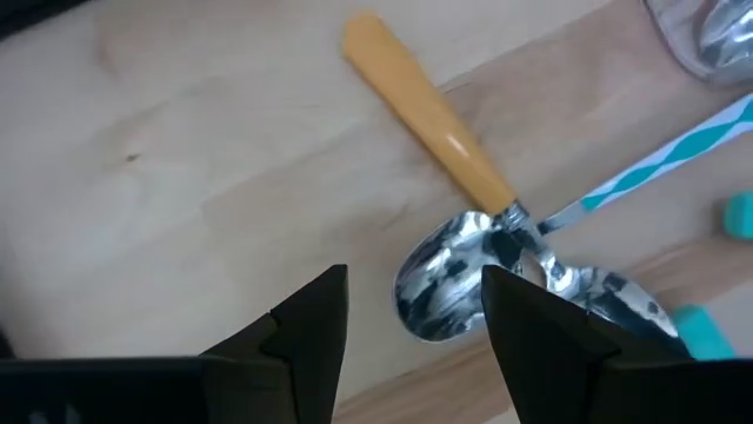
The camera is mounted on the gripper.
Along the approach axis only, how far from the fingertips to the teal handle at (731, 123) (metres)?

Still 0.057 metres.

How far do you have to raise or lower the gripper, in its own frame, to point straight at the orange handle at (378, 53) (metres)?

It's 0.065 metres up in the gripper's frame.

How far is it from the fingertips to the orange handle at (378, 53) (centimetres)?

About 9.7 centimetres from the orange handle at (378, 53).

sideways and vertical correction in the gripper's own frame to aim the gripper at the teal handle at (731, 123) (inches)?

The sideways and vertical offset from the gripper's axis to the teal handle at (731, 123) is 5.1 inches to the right and 1.5 inches up.

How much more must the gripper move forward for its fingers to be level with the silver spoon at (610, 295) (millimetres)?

35 millimetres in the pointing direction.

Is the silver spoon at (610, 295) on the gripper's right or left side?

My answer: right.

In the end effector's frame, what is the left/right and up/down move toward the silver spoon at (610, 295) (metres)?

It's 0.082 metres to the right and 0.026 metres down.

